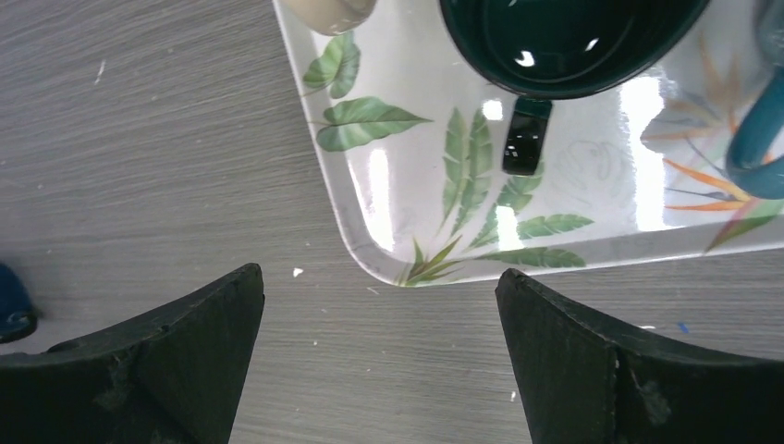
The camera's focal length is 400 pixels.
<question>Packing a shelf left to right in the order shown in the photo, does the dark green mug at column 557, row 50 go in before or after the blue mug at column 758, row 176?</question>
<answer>Before</answer>
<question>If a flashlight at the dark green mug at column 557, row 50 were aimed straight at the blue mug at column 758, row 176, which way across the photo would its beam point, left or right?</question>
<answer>Right</answer>
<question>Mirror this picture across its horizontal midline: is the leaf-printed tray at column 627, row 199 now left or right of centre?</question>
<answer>Right</answer>
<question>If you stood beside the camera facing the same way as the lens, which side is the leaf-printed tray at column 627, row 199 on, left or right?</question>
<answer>Right</answer>
